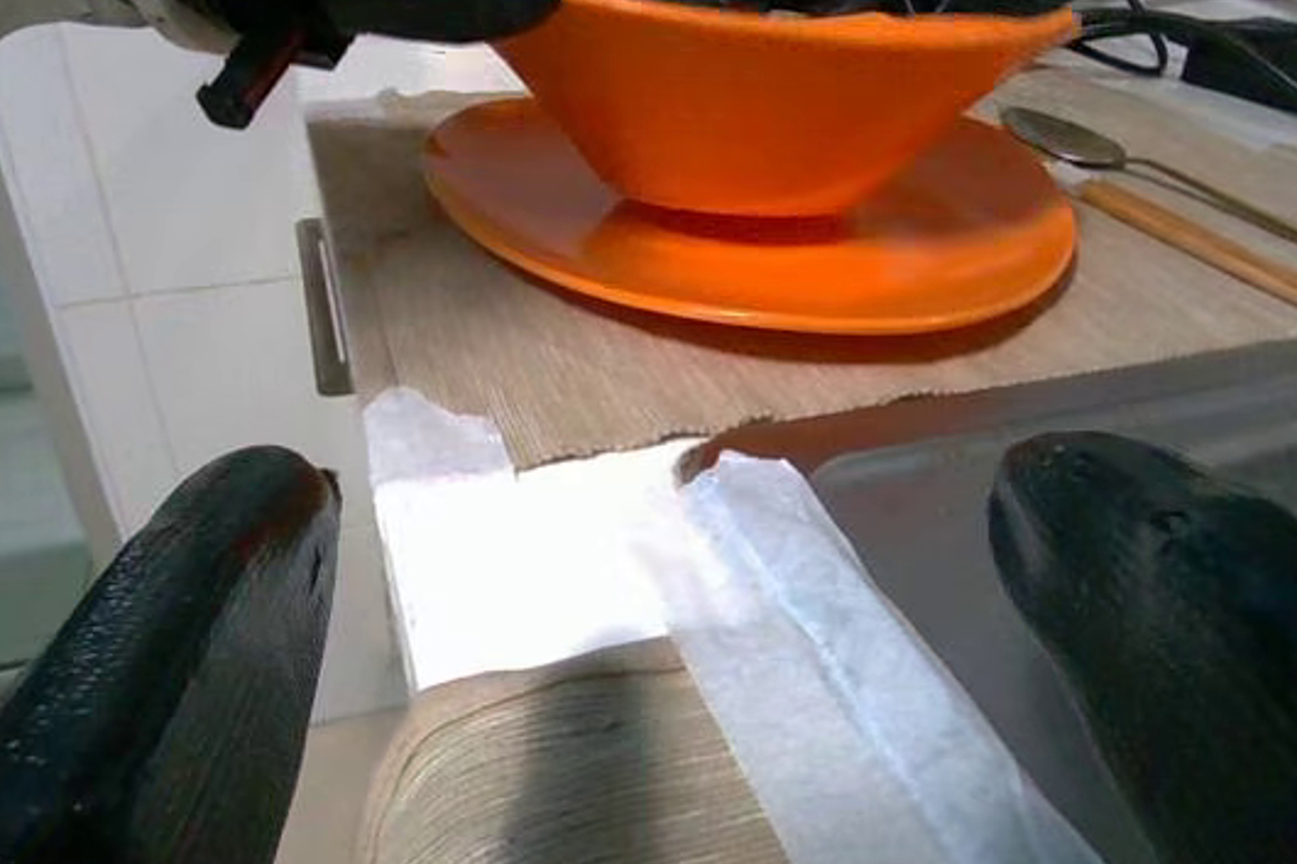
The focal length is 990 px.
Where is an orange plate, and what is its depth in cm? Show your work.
Location: (962, 238)
Edge pixels: (443, 204), (1074, 236)
Size in the image = sqrt((1074 - 443)^2 + (236 - 204)^2) = 632 px
Real size: about 20.2 cm
Distance from the camera = focal length * real size / size in the image = 990 * 20.2 / 632 = 31.6 cm
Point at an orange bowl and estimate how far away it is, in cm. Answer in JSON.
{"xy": [696, 108], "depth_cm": 26.2}
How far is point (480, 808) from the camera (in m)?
0.134
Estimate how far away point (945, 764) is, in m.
0.140
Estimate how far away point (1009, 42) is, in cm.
24.7
